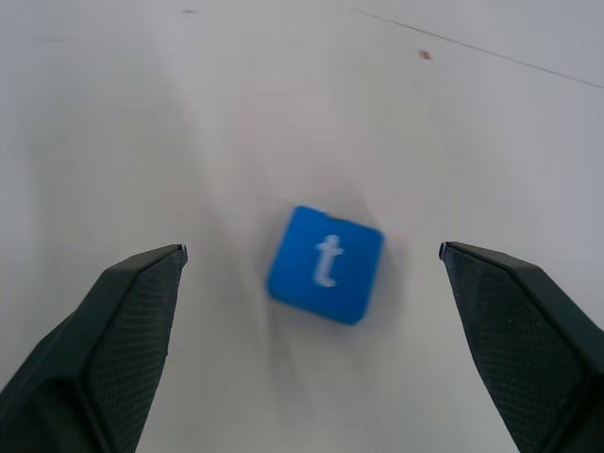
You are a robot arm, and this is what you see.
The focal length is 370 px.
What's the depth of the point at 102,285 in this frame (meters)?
0.070 meters
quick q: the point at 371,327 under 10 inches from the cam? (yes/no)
Yes
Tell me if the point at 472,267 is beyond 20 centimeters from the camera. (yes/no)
No
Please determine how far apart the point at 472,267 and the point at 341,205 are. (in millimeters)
59 millimeters
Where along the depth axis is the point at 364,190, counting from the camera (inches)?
5.5 inches
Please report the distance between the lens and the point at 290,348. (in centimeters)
11.6 centimeters
